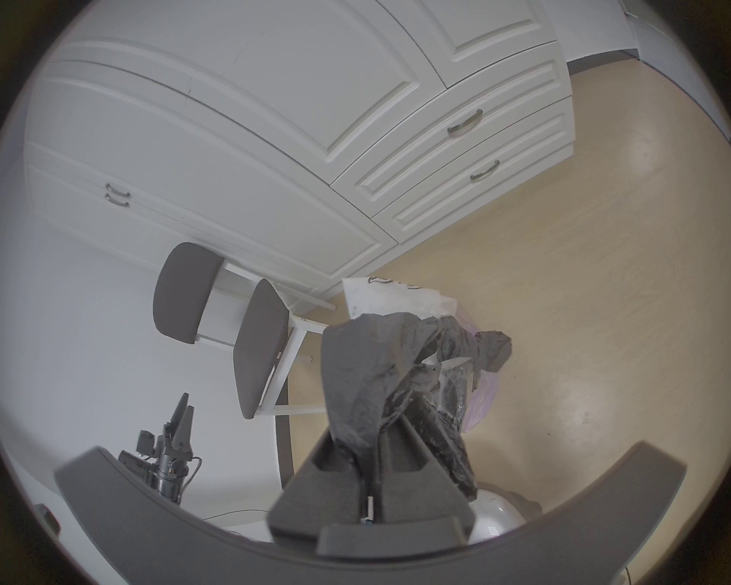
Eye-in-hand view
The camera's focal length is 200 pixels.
true distance point 397,256 to point 326,318 = 20.4 inches.
distance from camera to point 475,445 = 17.2 inches.
camera-to-point 397,256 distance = 33.7 inches.
measured depth of point 503,451 = 14.9 inches.
farther from viewpoint point 216,431 vs point 239,230 = Point 216,431.
point 209,325 distance from viewpoint = 37.2 inches.
line length point 475,445 to point 503,451 = 3.4 inches.
point 326,318 z-depth = 42.4 inches.
